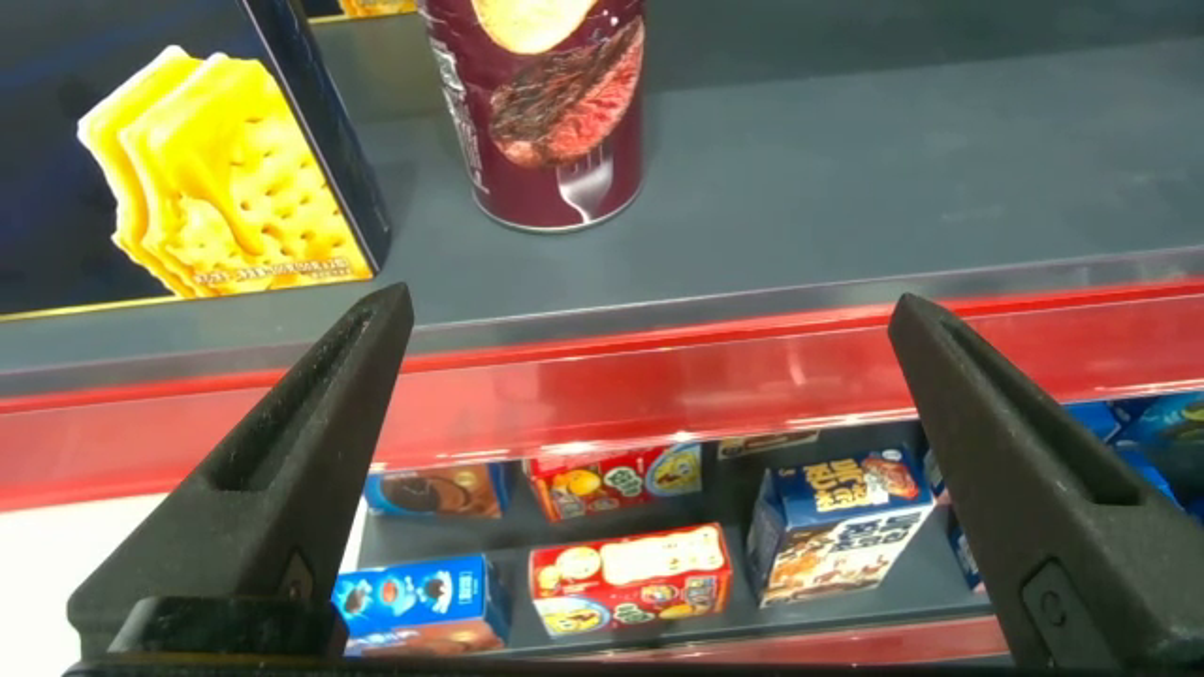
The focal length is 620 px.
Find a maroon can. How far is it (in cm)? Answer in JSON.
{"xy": [537, 57], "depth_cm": 17.1}
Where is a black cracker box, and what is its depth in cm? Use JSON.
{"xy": [190, 190], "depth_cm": 17.4}
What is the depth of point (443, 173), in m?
0.239
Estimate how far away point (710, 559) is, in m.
0.436
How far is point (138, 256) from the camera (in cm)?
18.5
